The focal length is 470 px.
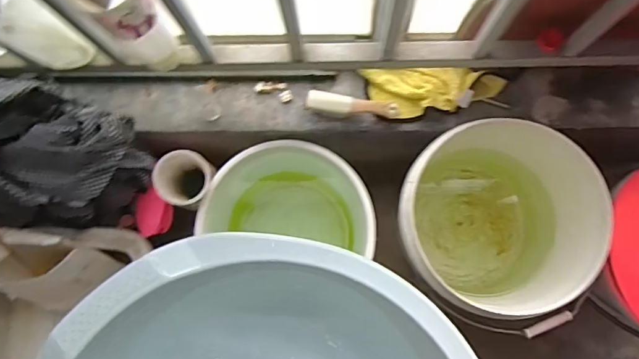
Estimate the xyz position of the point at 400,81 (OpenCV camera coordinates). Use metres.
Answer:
(0.136, -0.165, 0.796)

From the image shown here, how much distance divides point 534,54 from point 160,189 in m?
0.607

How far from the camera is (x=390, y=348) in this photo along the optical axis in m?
0.492

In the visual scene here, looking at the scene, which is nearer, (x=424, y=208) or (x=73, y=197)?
(x=73, y=197)

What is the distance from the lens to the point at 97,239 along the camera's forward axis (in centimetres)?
85.5

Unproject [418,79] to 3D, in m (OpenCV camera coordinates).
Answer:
(0.168, -0.169, 0.797)

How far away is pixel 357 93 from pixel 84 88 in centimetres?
47.0

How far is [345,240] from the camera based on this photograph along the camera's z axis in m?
1.017

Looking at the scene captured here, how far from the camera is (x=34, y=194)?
0.726 m

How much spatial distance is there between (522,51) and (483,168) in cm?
37.0

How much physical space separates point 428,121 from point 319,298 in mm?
413

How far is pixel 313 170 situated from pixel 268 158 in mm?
97

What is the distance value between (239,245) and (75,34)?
41.4cm

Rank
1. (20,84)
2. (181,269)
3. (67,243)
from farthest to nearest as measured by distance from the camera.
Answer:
(67,243) > (20,84) > (181,269)

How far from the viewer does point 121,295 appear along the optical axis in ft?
1.191

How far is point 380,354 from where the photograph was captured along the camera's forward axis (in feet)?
1.627

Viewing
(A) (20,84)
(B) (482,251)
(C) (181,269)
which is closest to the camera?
(C) (181,269)

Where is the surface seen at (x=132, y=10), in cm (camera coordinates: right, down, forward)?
(-20.5, -18.6, 52.4)

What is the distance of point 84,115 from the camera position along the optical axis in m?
0.686

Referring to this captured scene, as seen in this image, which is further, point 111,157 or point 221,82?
point 221,82

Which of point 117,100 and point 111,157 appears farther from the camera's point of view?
point 117,100

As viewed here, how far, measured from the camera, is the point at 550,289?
2.315 feet

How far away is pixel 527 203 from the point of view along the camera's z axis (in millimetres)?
952
